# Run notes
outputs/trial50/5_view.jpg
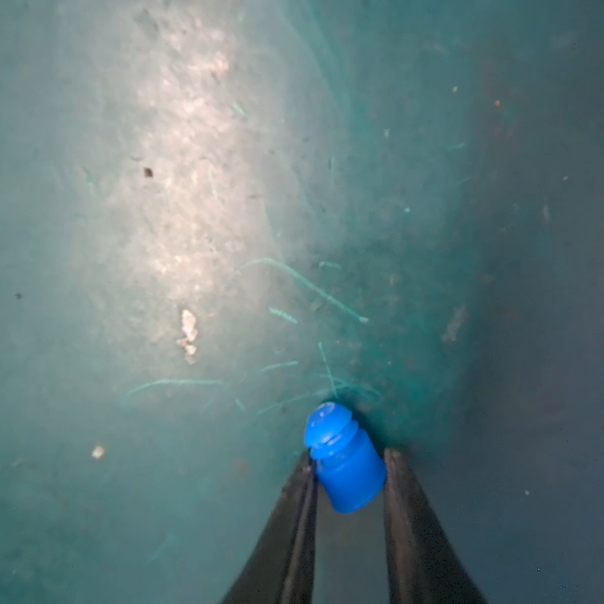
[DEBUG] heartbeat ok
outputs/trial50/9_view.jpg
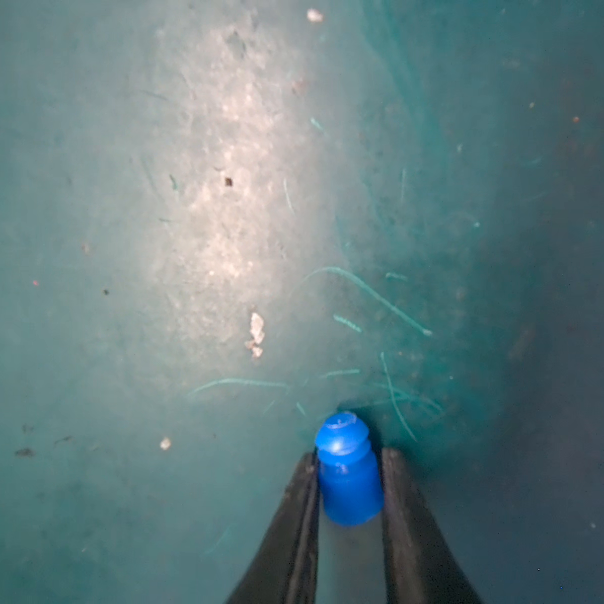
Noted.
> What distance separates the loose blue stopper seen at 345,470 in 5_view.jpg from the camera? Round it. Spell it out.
Three inches
